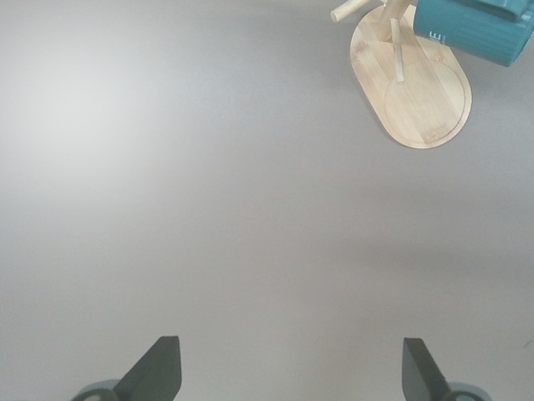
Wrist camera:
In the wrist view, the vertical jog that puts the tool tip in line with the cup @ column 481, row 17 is 0.218 m up.
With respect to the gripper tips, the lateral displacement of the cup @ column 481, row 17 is 0.152 m to the right.
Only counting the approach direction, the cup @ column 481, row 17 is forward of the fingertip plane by 0.174 m.
